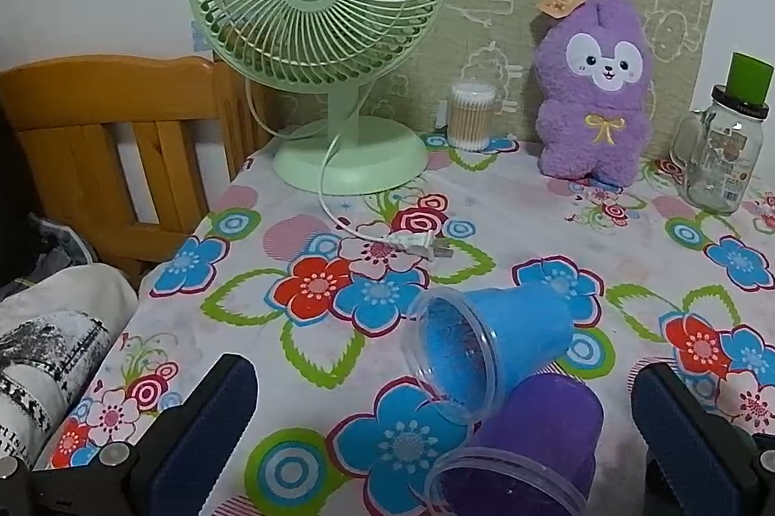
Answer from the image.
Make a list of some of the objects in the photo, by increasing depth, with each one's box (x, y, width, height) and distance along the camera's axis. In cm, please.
- blue plastic cup: [404, 283, 170, 140], 26.1 cm
- glass jar mug: [683, 86, 85, 129], 43.3 cm
- cotton swab container: [447, 81, 50, 70], 51.7 cm

